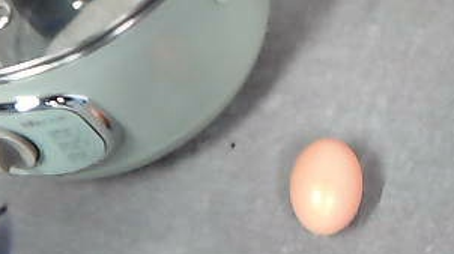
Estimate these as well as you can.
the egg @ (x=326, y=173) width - 4 centimeters.
